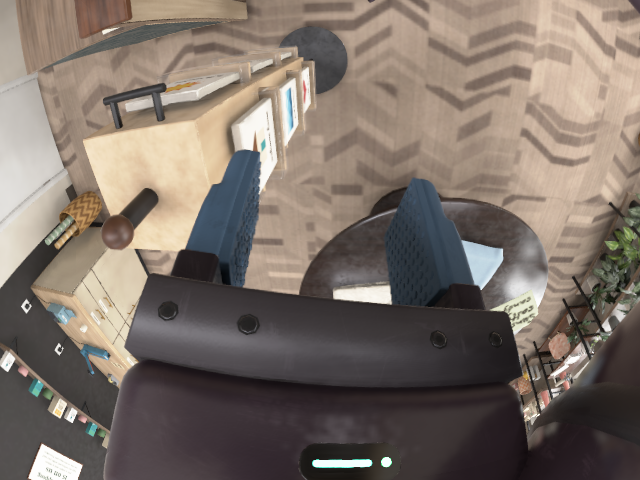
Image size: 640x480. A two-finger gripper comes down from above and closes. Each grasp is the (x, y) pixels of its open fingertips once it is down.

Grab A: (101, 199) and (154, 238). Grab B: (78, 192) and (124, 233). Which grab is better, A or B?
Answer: A

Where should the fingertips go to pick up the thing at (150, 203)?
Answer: [[102, 199], [152, 241]]

